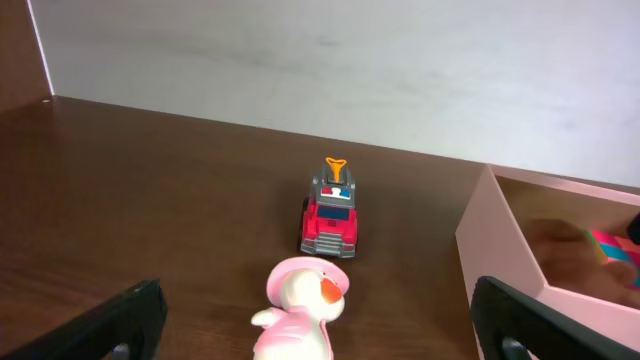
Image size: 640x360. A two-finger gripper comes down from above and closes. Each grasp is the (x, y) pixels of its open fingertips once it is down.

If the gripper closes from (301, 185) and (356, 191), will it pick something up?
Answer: Yes

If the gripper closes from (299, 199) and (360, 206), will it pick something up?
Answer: Yes

